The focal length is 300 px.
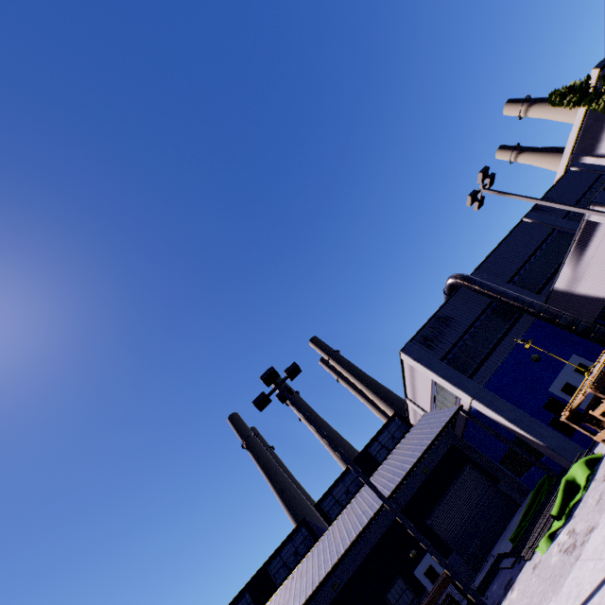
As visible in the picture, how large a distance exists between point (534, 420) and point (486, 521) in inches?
353

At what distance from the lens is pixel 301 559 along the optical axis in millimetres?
23562

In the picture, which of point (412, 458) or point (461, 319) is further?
point (461, 319)

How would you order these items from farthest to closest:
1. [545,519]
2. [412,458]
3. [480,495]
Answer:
[480,495] → [412,458] → [545,519]

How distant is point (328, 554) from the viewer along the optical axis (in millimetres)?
17672

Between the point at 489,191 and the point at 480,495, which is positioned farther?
the point at 480,495

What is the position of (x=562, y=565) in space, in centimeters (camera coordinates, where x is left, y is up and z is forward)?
(-774, -783, 899)

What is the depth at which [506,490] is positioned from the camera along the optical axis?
66.4 ft

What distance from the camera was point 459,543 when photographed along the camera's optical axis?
19.5 metres

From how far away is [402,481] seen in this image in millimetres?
17109

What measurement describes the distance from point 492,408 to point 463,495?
8.54 metres

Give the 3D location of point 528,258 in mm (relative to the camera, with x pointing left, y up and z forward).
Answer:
(-16887, 3279, 22562)

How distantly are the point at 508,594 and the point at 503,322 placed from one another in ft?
46.1

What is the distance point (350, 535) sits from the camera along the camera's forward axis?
1711 cm

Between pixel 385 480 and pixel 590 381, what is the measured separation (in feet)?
44.2

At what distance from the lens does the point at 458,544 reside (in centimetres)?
1948

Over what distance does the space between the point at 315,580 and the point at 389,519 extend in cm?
731

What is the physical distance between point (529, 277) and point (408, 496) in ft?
58.8

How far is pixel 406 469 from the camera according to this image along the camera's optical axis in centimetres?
1794

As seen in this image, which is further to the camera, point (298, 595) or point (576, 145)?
point (576, 145)

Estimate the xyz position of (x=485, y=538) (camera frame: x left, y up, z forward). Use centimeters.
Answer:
(-1166, -1503, 1928)

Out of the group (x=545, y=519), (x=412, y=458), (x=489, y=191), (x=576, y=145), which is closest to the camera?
(x=545, y=519)

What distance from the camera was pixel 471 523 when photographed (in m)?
19.9
